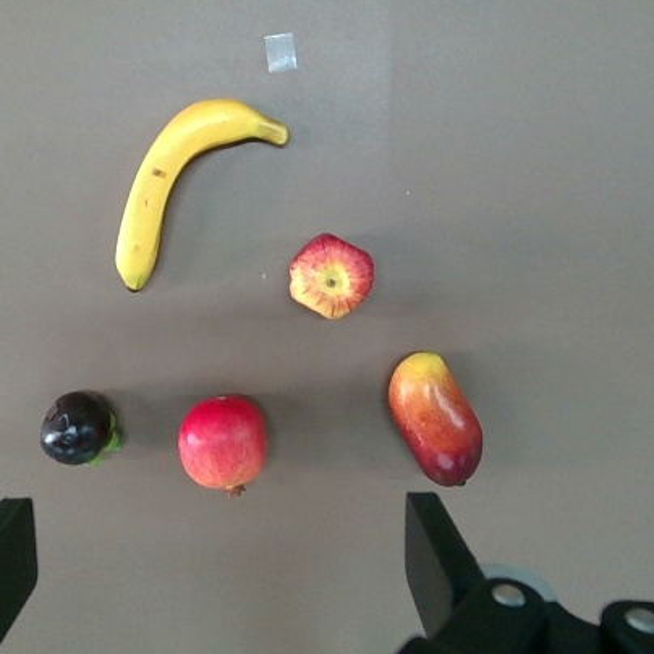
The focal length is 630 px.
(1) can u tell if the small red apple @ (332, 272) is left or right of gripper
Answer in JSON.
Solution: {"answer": "right"}
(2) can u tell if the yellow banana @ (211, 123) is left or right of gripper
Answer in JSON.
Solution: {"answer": "left"}
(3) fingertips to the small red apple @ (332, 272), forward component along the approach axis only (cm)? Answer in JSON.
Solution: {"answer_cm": 33.0}
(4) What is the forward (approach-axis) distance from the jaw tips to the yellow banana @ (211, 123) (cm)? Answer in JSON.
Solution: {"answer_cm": 35.3}
